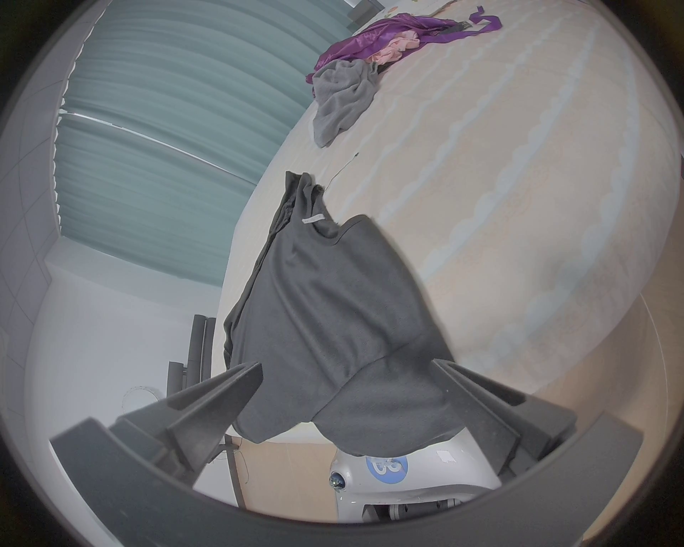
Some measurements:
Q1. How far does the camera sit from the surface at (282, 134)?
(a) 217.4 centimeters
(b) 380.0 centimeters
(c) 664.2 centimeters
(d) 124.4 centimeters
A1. (d)

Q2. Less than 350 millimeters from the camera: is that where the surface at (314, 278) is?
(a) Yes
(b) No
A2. (a)

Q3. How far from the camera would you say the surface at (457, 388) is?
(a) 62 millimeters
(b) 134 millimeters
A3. (a)

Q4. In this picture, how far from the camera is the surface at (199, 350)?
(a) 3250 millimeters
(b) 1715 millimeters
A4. (b)

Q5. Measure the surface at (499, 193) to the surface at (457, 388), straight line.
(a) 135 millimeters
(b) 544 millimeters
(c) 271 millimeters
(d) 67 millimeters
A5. (a)

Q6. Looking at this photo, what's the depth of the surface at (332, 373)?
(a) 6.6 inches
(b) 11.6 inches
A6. (a)

